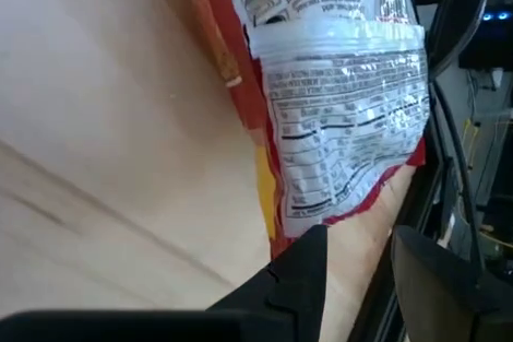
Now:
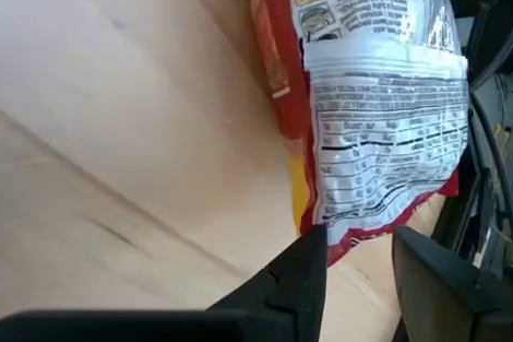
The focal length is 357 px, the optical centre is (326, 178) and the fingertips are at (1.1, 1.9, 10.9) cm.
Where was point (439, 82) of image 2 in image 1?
[395, 56]
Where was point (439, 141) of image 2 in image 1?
[401, 116]
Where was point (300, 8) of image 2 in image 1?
out of view
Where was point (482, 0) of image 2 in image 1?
out of view
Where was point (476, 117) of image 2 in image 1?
[439, 105]
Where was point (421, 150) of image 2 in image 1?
[384, 127]
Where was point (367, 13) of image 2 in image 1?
out of view
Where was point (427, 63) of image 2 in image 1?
[381, 38]
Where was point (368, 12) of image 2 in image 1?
out of view
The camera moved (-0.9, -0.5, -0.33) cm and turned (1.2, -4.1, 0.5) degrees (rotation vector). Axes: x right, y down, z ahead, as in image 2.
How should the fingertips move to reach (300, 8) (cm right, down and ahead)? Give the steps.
Match in image 1: out of view, so can't triangulate
Estimated depth ≈ 10.1 cm
Right of the camera = (x - centre x) · depth / focal length = (300 - 326) · 10.1 / 357 = -0.7 cm
Down from the camera = (y - centre y) · depth / focal length = (8 - 178) · 10.1 / 357 = -4.8 cm
From the fingertips = (right, down, depth) - fingertips = (-0.7, -4.8, 10.1) - (1.1, 1.9, 10.9) = (-1.8, -6.7, -0.8) cm
Would closing now pinch that exact spot? no
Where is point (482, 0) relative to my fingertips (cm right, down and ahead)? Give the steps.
Match in image 1: out of view, so can't triangulate
Estimated depth ≈ 25.6 cm
Right of the camera ≈ 11.3 cm
Down from the camera ≈ -12.9 cm
From the fingertips = (right, down, depth) - fingertips = (11.3, -12.9, 25.6) - (1.1, 1.9, 10.9) = (10.2, -14.8, 14.7) cm
Would closing now pinch that exact spot? no
